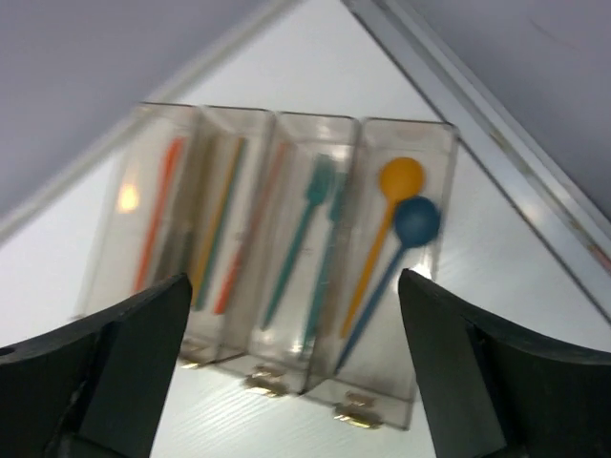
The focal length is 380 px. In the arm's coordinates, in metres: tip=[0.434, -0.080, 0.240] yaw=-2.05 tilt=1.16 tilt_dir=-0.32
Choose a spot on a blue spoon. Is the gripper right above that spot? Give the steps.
Blue spoon: at (416, 221)
Going straight down, the gripper lands at: (381, 307)
Error right in the image ≈ 0.037 m
Error up in the image ≈ 0.070 m
Image right, in the arm's axes = (cos(yaw), sin(yaw)) = (cos(-2.05), sin(-2.05)) = (-0.461, -0.887)
Image up, in the arm's axes = (-sin(yaw), cos(yaw)) = (0.887, -0.461)
Move = error right × image right + error up × image up = 0.037 × (-0.461, -0.887) + 0.070 × (0.887, -0.461) = (0.045, -0.065) m
New position = tip + move = (0.434, -0.080) + (0.045, -0.065) = (0.479, -0.145) m
Distance to move = √(0.045² + (-0.065)²) = 0.079 m
Lined up (within 0.02 m)? 0.079 ≥ 0.02, so no
